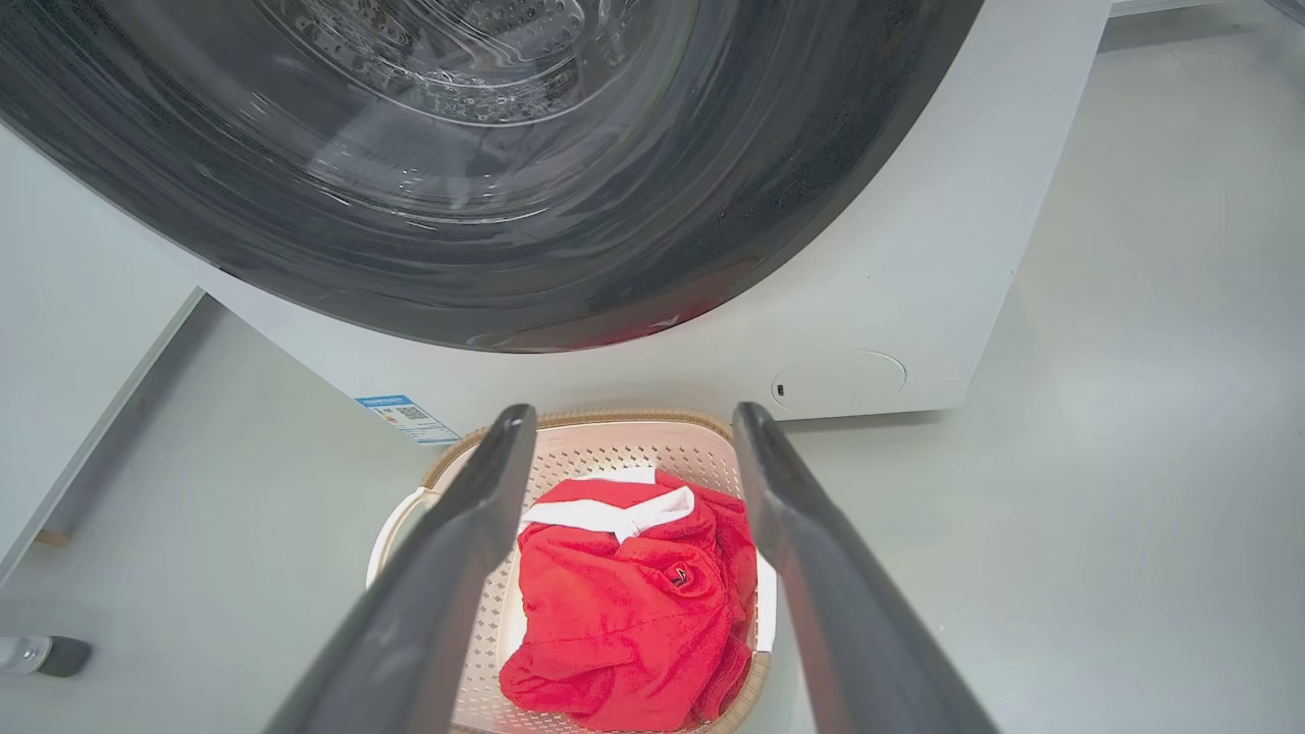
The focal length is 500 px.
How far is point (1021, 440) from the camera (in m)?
0.452
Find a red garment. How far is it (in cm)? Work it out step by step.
Pixel: (632, 661)
Edges: (520, 585), (748, 617)
Size in pixels = √((748 − 520)² + (617 − 585)²) = 230 px
True size ≈ 17.4 cm
Distance from the camera = focal length × true size / size in pixels = 500 × 17.4 / 230 = 37.8 cm
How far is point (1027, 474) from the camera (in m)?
0.435
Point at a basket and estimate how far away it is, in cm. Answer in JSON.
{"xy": [591, 441], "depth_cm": 44.3}
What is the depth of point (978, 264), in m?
0.341
